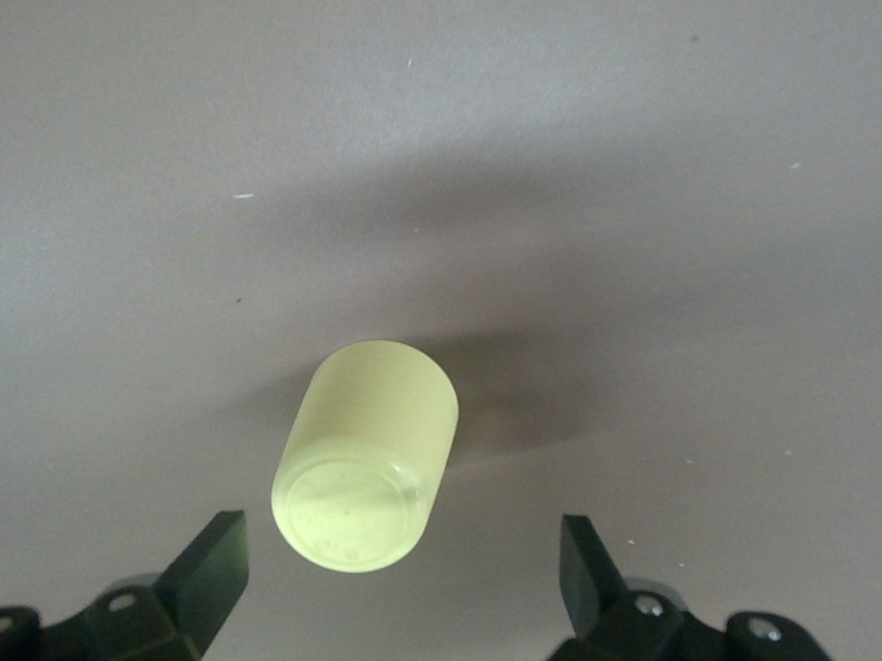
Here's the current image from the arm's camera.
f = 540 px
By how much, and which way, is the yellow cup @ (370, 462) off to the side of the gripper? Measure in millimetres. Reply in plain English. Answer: Centering the tool tip on the yellow cup @ (370, 462) calls for a sideways translation of 14 millimetres left.
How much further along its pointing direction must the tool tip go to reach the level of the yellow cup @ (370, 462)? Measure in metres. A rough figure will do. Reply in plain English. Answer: The yellow cup @ (370, 462) lies ahead of the gripper tips, along the gripper axis, by 0.02 metres.
